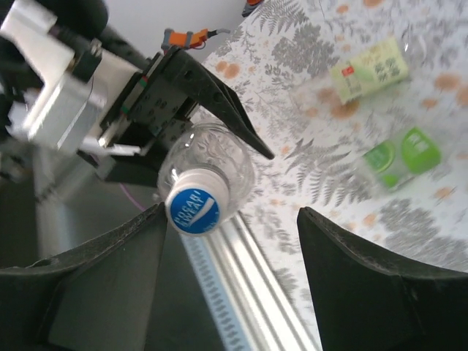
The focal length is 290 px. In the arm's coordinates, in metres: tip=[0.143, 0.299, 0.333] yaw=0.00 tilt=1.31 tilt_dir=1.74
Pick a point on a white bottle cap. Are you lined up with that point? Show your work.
White bottle cap: at (194, 209)
Going straight down, the gripper lands at: (232, 211)
Error right in the picture ≈ -0.010 m
Error up in the picture ≈ -0.002 m
Picture right, in the arm's axes = (cos(yaw), sin(yaw)) = (cos(0.00), sin(0.00)) = (1.000, 0.000)
Picture up, in the arm's axes = (-sin(yaw), cos(yaw)) = (0.000, 1.000)
Move = error right × picture right + error up × picture up = -0.010 × (1.000, 0.000) + (-0.002) × (0.000, 1.000) = (-0.010, -0.002) m
Goal = tip + move = (0.143, 0.299) + (-0.010, -0.002) = (0.133, 0.297) m
Length of the move = √((-0.010)² + (-0.002)²) = 0.010 m
Lined up (within 0.02 m)? 0.010 < 0.02, so yes
